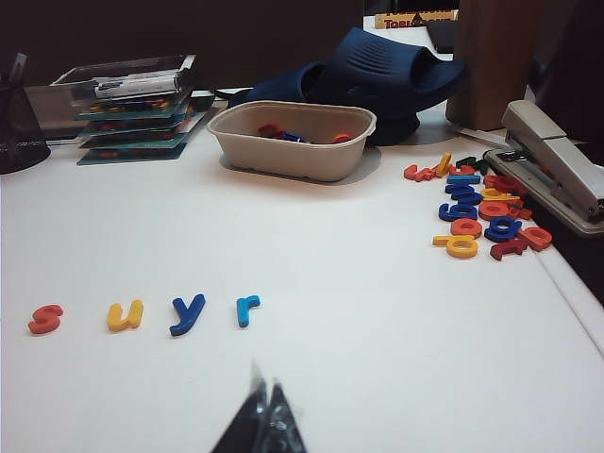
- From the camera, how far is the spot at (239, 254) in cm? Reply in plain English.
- From the viewpoint of this photo, the spot at (239, 254) is 36.4 cm away.
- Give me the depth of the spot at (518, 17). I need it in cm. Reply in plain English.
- The camera sees the spot at (518, 17) at a depth of 47.1 cm.
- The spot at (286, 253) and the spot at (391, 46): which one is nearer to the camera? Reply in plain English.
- In this photo, of the spot at (286, 253) and the spot at (391, 46), the one closer to the camera is the spot at (286, 253).
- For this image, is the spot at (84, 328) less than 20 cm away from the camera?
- Nope
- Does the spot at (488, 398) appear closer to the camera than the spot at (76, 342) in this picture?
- Yep
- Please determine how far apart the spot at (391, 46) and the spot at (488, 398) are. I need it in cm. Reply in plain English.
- As the crow flies, the spot at (391, 46) to the spot at (488, 398) is 40.6 cm.
